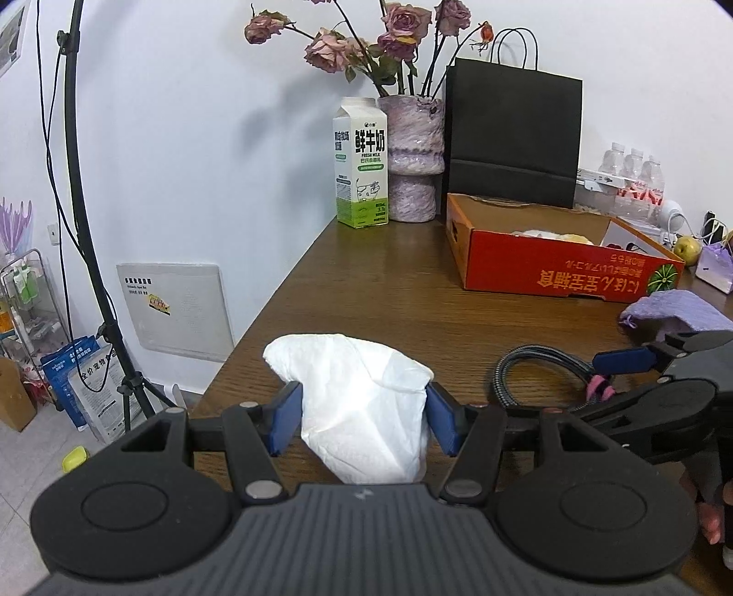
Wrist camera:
How far does the surface at (614, 362) lie from the point of view of this shot in millimeters?
About 209 mm.
How far does the surface at (195, 314) lie from the point of view of this shot in millimeters?
About 955 mm.
How far does the surface at (551, 92) lie from the point of view of this shot in millimeters?
About 475 mm.
How far does the surface at (189, 73) lie from the point of view of this shot in millimeters?
About 629 mm.
How far does the surface at (222, 69) lie from the point of view of this shot in millimeters?
About 624 mm.
